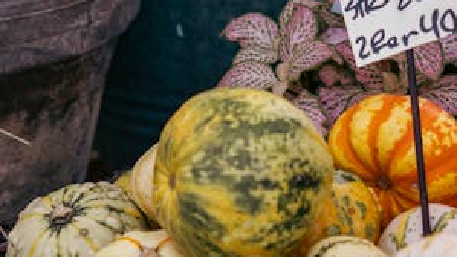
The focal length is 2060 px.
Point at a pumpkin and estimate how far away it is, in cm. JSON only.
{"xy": [240, 176], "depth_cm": 111.4}
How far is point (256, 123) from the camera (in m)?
1.129
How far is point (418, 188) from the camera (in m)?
1.233
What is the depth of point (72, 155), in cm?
134.4
